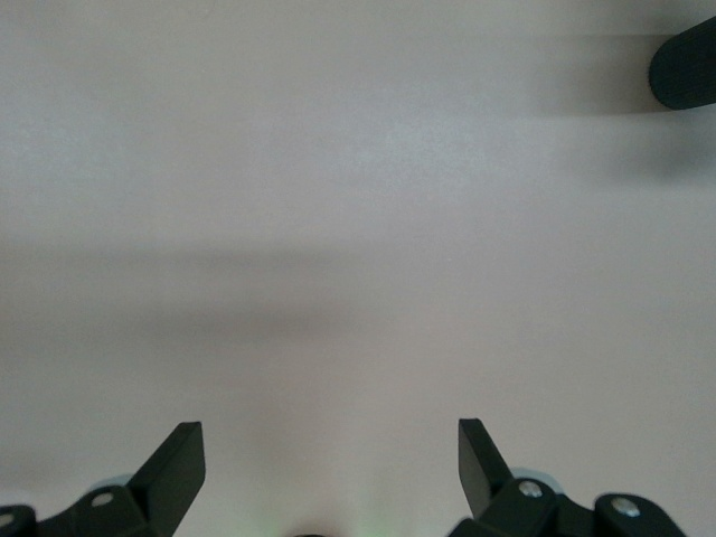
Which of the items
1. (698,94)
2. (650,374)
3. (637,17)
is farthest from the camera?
(650,374)

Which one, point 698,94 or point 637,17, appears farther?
point 637,17

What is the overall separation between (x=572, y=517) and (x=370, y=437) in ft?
1.966

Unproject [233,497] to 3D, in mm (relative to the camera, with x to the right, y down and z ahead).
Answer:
(-202, 360, 681)

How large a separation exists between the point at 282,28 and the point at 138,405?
0.578 metres

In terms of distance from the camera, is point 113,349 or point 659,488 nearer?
point 113,349

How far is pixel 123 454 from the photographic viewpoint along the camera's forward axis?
0.666 meters

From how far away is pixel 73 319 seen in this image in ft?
2.052

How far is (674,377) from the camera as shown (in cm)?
65.2

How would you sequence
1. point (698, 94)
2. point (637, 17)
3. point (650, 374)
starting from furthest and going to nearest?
point (650, 374), point (637, 17), point (698, 94)

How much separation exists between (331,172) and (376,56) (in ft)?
0.531

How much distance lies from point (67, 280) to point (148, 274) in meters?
0.117

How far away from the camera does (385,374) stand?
64.6cm

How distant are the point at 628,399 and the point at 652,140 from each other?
1.259ft

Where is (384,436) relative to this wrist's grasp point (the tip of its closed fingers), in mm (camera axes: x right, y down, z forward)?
(47, 197, 501)

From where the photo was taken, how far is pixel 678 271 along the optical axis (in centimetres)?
62.2

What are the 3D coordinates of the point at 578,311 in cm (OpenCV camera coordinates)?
(32.0, 6.0, 63.1)

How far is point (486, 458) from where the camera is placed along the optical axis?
12.2cm

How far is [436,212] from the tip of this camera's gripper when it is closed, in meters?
0.477

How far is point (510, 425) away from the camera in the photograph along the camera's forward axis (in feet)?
2.178

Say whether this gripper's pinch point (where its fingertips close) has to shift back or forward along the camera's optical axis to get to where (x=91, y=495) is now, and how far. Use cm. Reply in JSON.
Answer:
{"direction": "back", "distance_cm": 6.0}

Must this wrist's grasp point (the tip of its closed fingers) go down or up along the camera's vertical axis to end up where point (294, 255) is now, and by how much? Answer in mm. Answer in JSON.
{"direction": "up", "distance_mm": 81}

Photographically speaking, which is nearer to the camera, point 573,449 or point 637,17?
point 637,17

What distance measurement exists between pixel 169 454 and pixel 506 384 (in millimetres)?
604

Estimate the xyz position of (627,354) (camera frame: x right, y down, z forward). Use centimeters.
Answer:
(40.0, 12.6, 64.5)

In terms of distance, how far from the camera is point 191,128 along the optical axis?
580 mm

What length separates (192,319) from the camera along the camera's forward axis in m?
0.628
